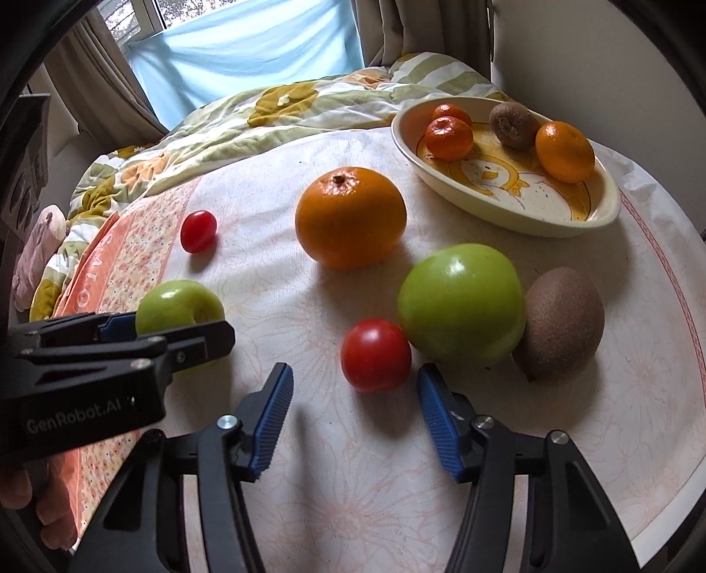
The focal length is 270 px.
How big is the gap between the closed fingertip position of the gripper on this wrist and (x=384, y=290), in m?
0.049

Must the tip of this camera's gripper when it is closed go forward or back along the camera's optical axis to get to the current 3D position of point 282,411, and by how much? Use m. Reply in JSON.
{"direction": "back", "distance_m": 0.030}

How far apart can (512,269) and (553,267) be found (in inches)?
3.12

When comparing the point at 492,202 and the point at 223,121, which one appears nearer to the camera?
the point at 492,202

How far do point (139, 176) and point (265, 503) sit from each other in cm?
107.3

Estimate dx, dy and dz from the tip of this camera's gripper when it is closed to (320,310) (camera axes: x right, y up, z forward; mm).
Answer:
(-19, 31, 19)

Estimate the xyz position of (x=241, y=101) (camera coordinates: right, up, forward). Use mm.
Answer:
(-427, 757, 751)

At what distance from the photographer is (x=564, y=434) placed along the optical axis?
6.0 centimetres

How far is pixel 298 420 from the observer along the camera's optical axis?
0.397 feet

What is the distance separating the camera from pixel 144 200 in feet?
0.943

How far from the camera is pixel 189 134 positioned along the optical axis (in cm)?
81.0

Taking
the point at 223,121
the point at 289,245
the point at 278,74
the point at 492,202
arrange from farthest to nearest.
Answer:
the point at 278,74 → the point at 223,121 → the point at 289,245 → the point at 492,202

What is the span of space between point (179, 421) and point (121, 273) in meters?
0.188

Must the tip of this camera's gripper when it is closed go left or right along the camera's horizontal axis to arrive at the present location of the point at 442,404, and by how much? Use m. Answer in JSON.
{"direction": "right", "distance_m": 0.029}

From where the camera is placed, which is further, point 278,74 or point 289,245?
point 278,74

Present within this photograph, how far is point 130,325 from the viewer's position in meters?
0.123

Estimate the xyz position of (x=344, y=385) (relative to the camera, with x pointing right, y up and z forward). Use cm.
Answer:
(-0.5, -4.1, 12.7)

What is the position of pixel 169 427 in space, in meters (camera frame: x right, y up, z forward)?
(-0.114, -0.078, 0.125)

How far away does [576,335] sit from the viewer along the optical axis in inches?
3.40

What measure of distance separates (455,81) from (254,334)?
100.9 centimetres

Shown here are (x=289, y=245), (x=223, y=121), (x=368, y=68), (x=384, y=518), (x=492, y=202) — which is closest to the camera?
(x=384, y=518)

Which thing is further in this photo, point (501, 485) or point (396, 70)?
point (396, 70)

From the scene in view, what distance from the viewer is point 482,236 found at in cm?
15.7

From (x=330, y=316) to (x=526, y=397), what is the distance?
11.3 cm

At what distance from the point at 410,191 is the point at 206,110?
118.0cm

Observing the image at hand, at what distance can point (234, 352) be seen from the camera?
0.472ft

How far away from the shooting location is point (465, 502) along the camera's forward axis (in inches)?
3.52
